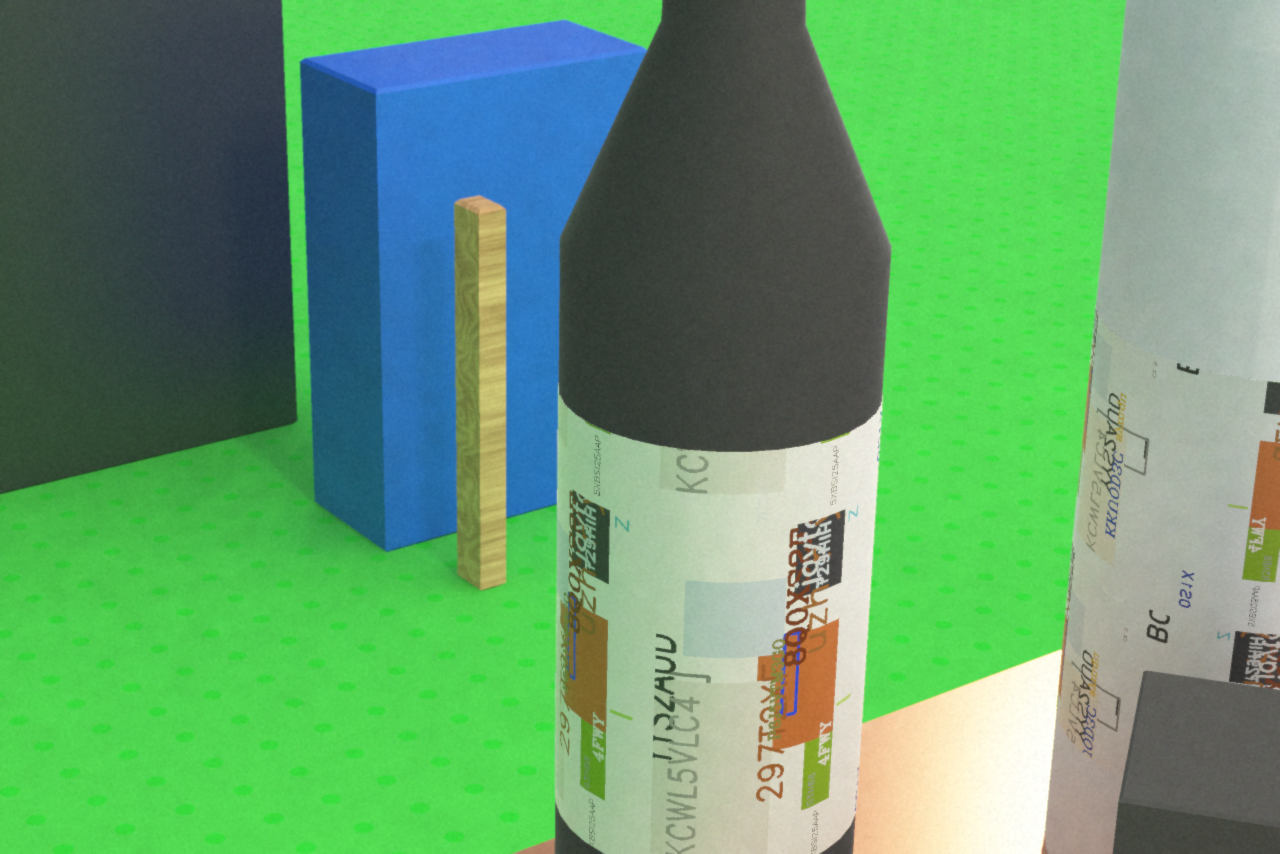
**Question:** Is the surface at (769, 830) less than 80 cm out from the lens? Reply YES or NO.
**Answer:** YES

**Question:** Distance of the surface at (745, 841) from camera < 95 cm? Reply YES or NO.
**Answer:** YES

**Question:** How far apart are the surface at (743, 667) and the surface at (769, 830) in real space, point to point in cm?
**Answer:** From the surface at (743, 667) to the surface at (769, 830) it is 4.5 cm.

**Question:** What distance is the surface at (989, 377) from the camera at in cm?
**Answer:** From the viewpoint of this photo, the surface at (989, 377) is 301.2 cm away.

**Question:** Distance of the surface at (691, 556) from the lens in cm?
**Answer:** The surface at (691, 556) lies at roughly 54.9 cm from the camera.

